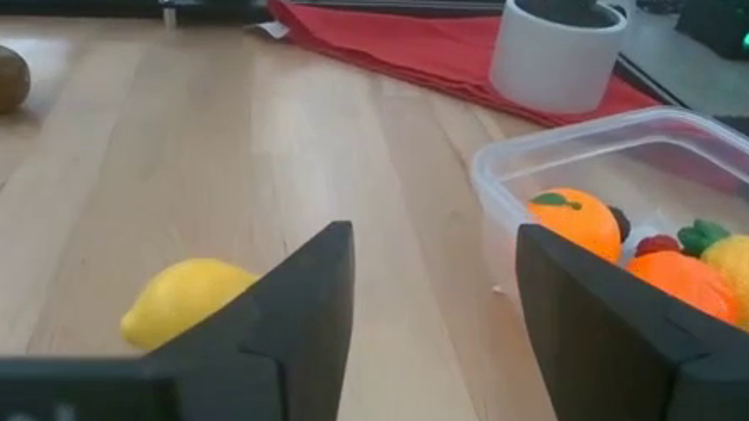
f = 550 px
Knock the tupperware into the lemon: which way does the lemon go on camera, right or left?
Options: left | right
left
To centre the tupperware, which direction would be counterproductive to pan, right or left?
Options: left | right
left
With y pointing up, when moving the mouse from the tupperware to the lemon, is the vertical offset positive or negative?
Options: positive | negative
negative
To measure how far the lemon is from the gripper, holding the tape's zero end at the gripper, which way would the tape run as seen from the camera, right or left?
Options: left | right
left
